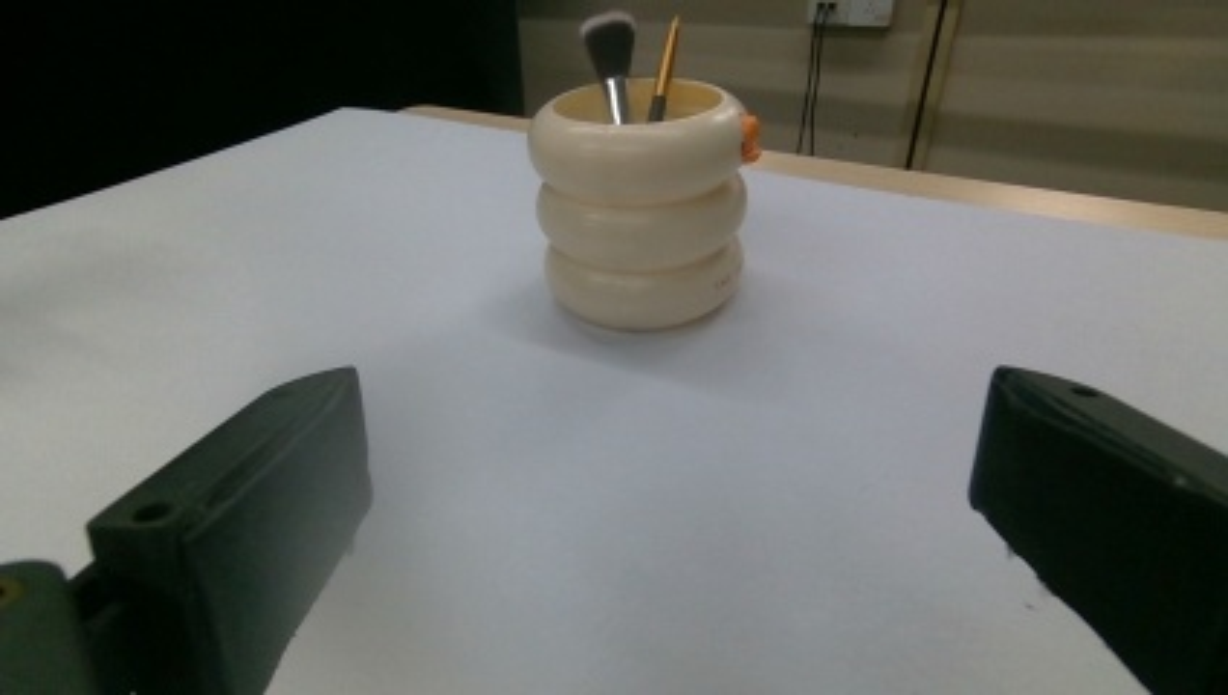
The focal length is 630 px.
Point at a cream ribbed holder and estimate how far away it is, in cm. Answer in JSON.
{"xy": [641, 195], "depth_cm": 26.0}
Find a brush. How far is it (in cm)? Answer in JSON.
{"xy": [606, 30], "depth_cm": 30.0}
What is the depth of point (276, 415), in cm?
7.5
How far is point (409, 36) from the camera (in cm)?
113.9
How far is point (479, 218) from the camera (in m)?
0.427
